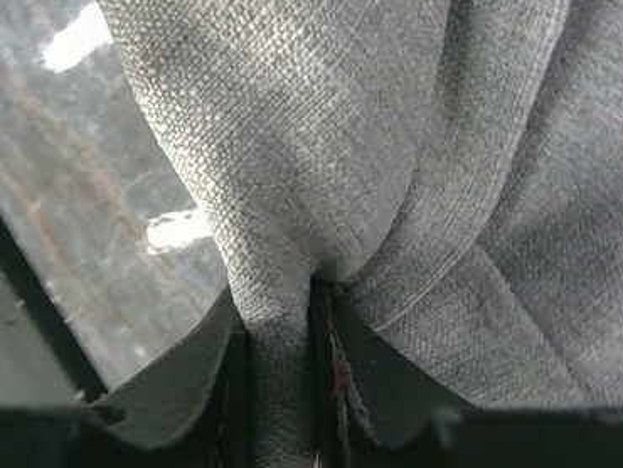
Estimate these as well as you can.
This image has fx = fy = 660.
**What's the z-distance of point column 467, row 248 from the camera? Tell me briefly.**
Estimated at 12.9 cm.

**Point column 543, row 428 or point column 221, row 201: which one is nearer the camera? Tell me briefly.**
I'd say point column 543, row 428.

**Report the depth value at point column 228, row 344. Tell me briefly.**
About 10.2 cm from the camera.

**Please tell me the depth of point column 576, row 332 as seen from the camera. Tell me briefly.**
Maybe 12.6 cm.

